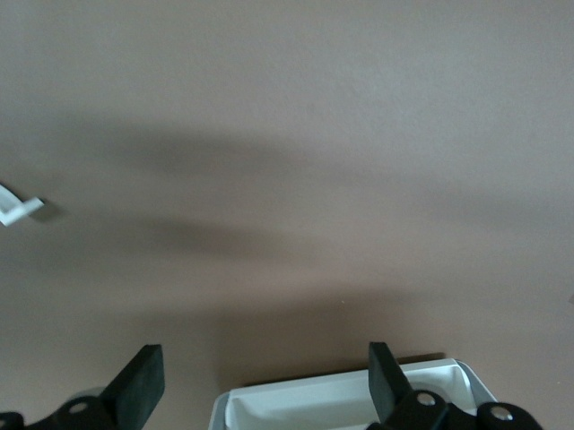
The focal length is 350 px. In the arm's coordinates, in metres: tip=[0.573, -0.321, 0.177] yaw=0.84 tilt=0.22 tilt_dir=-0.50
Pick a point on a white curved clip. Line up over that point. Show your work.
White curved clip: pixel (14, 210)
Spot straight below the gripper: (268, 226)
Offset right in the picture ≈ -0.224 m
Offset up in the picture ≈ 0.031 m
Picture right, in the arm's axes = (cos(yaw), sin(yaw)) = (cos(0.84), sin(0.84)) = (0.667, 0.745)
Picture up, in the arm's axes = (-sin(yaw), cos(yaw)) = (-0.745, 0.667)
Move = offset right * picture right + offset up * picture up = -0.224 * (0.667, 0.745) + 0.031 * (-0.745, 0.667) = (-0.173, -0.146) m
New position = tip + move = (0.573, -0.321) + (-0.173, -0.146) = (0.400, -0.467) m
Length of the move = sqrt((-0.173)^2 + (-0.146)^2) = 0.226 m
Already lined up (within 0.02 m)? 0.226 >= 0.02, so no
